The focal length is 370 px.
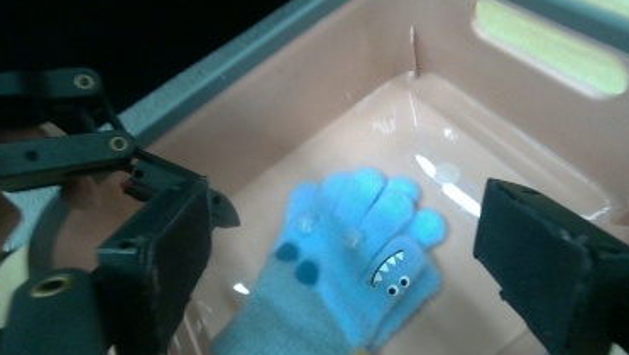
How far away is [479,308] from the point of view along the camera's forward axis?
184 millimetres

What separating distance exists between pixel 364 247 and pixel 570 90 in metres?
0.125

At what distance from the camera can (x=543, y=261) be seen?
7.3cm

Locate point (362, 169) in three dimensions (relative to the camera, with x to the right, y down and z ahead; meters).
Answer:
(0.029, -0.005, 0.225)

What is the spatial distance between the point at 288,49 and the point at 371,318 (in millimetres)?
155

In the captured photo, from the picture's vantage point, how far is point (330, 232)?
20.5 centimetres

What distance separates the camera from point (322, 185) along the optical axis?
0.231 m

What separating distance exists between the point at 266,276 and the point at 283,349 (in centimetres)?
4.0

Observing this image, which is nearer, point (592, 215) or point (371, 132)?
point (592, 215)

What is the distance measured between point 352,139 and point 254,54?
8.9 centimetres

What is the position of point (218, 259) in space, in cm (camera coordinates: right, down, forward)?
(-6.3, 5.5, 24.2)

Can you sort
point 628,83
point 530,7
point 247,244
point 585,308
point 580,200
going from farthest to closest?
point 247,244, point 580,200, point 530,7, point 628,83, point 585,308

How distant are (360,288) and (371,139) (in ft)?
0.355

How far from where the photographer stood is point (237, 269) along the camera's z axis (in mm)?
234

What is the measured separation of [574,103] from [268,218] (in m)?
0.181

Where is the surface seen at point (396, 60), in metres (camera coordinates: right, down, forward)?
(0.058, -0.083, 0.262)

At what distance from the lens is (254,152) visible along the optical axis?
0.250 m

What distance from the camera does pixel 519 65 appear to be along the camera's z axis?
194mm

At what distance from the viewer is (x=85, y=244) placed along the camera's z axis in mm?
207

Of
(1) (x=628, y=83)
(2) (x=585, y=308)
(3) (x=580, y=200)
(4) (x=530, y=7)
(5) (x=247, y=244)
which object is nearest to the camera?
(2) (x=585, y=308)

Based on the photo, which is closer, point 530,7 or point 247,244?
point 530,7

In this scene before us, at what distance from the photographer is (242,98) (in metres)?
0.218

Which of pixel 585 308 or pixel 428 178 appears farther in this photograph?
pixel 428 178
